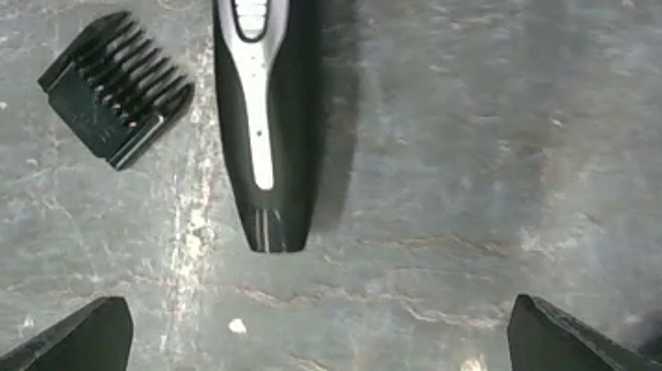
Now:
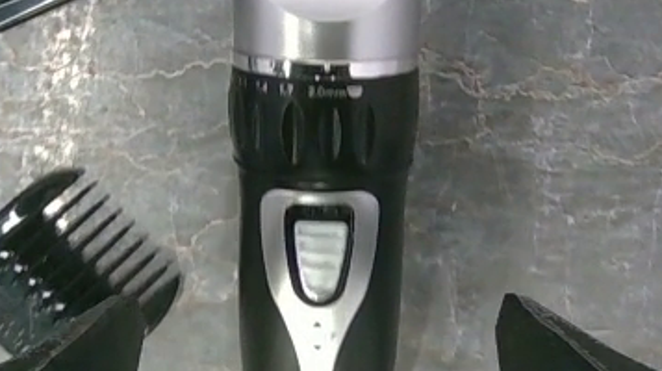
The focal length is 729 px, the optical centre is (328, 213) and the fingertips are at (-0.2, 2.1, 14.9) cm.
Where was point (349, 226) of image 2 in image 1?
out of view
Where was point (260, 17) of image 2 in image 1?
out of view
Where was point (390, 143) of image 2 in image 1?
out of view
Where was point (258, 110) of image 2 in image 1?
out of view
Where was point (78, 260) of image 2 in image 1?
[120, 68]
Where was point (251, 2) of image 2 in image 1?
out of view
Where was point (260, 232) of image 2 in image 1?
out of view
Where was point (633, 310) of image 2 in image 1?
[514, 98]
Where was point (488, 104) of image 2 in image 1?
out of view
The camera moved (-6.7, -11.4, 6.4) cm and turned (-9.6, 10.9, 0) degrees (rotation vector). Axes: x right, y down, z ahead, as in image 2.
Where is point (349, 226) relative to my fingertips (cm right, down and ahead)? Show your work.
Match in image 1: out of view, so can't triangulate
Depth by eye ≈ 14.9 cm
Right of the camera = (x - centre x) * depth / focal length = (349 - 328) * 14.9 / 729 = 0.4 cm
Down from the camera = (y - centre y) * depth / focal length = (226 - 213) * 14.9 / 729 = 0.3 cm
From the fingertips = (right, down, depth) - fingertips = (0.4, 0.3, 14.9) - (-0.2, 2.1, 14.9) = (0.6, -1.8, 0.0) cm
Between the fingers? maybe
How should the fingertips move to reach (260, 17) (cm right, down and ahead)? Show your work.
Match in image 1: out of view, so can't triangulate
Depth by eye ≈ 13.8 cm
Right of the camera = (x - centre x) * depth / focal length = (260 - 328) * 13.8 / 729 = -1.3 cm
Down from the camera = (y - centre y) * depth / focal length = (17 - 213) * 13.8 / 729 = -3.7 cm
From the fingertips = (right, down, depth) - fingertips = (-1.3, -3.7, 13.8) - (-0.2, 2.1, 14.9) = (-1.1, -5.8, -1.1) cm
Between the fingers? no
